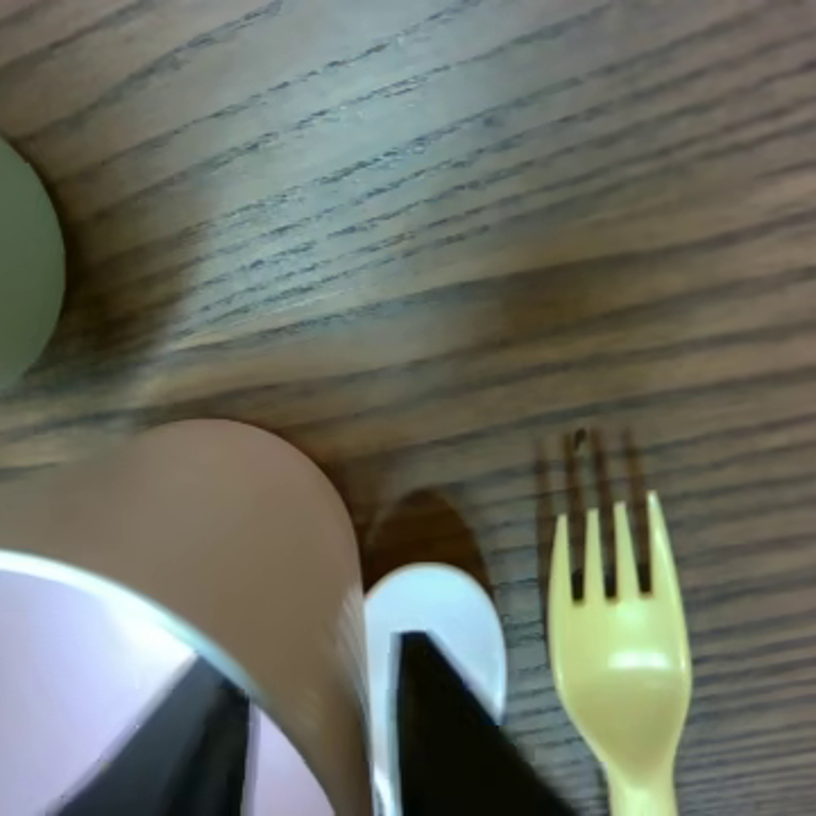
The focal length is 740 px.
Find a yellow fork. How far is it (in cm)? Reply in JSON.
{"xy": [617, 635], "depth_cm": 13.8}
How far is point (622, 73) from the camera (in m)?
0.121
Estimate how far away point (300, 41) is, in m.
0.127
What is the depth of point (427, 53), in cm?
12.5
